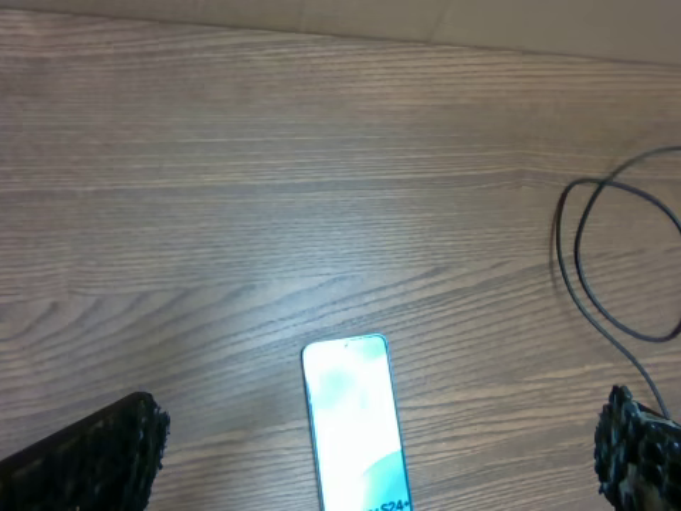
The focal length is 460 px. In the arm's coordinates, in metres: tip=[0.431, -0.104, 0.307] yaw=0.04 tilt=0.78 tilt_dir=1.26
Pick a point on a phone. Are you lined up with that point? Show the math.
Phone: at (362, 473)
Spot straight below the gripper: (263, 390)
Gap right in the image ≈ 0.085 m
Gap up in the image ≈ -0.066 m
Image right, in the arm's axes = (cos(yaw), sin(yaw)) = (cos(0.04), sin(0.04)) = (0.999, 0.040)
Image up, in the arm's axes = (-sin(yaw), cos(yaw)) = (-0.040, 0.999)
Move = gap right · image right + gap up · image up = 0.085 · (0.999, 0.040) + (-0.066) · (-0.040, 0.999) = (0.088, -0.063) m
Goal = tip + move = (0.431, -0.104) + (0.088, -0.063) = (0.519, -0.167) m
Distance to move = √(0.088² + (-0.063)²) = 0.108 m
Lined up (within 0.02 m)? 0.108 ≥ 0.02, so no
